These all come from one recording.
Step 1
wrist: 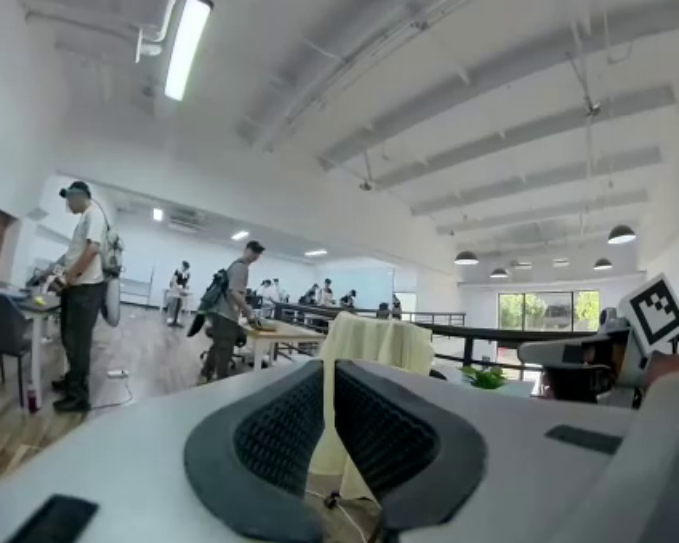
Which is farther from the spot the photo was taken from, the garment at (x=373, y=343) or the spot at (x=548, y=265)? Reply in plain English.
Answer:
Depth comparison of the garment at (x=373, y=343) and the spot at (x=548, y=265): the farther is the spot at (x=548, y=265).
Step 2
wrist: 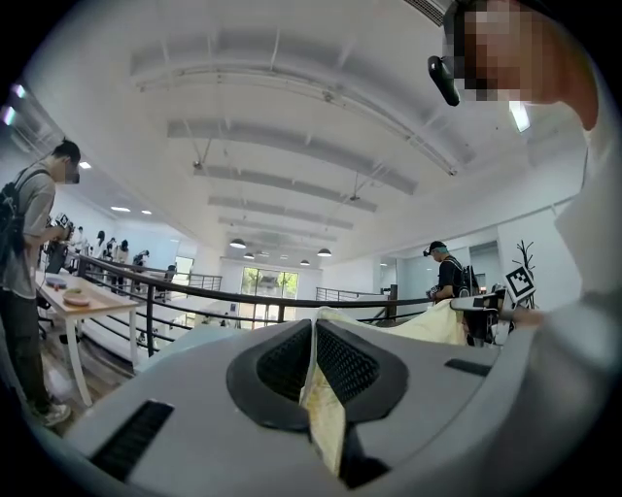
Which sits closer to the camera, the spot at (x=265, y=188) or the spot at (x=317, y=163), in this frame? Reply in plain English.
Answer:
Between the spot at (x=317, y=163) and the spot at (x=265, y=188), the nearer to the camera turns out to be the spot at (x=317, y=163).
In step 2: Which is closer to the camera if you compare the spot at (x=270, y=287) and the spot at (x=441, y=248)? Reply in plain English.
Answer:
Checking the spot at (x=270, y=287) against the spot at (x=441, y=248), the one with less depth is the spot at (x=441, y=248).
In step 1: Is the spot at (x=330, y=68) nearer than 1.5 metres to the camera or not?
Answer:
nope
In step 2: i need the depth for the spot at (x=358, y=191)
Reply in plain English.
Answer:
Measured from the camera, the spot at (x=358, y=191) is 4.04 metres away.
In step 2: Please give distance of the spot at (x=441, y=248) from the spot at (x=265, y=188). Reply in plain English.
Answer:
The actual distance between the spot at (x=441, y=248) and the spot at (x=265, y=188) is close to 4.61 metres.
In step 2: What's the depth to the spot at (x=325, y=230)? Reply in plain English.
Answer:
The depth of the spot at (x=325, y=230) is 6.70 metres.
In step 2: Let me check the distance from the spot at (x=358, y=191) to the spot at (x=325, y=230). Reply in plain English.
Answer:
The real-world distance between the spot at (x=358, y=191) and the spot at (x=325, y=230) is approximately 2.90 metres.
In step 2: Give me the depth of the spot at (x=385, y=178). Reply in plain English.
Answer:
The depth of the spot at (x=385, y=178) is 3.21 metres.
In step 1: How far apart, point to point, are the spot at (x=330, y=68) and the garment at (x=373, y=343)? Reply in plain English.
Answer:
The direct distance between the spot at (x=330, y=68) and the garment at (x=373, y=343) works out to 2.63 metres.
